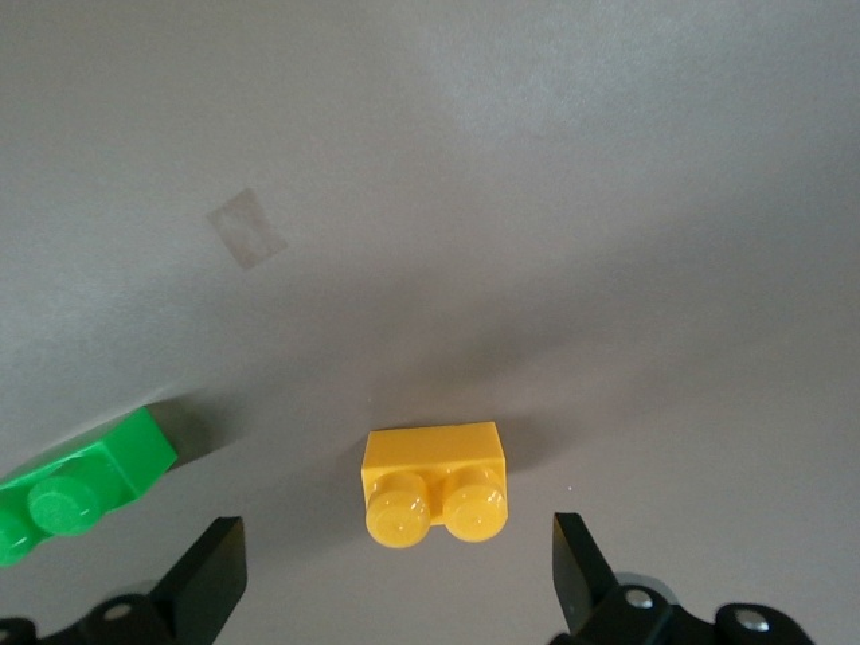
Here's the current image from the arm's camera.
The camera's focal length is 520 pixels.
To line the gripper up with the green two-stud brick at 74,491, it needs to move 12.9cm left.
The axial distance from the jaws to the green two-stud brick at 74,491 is 3.5cm.
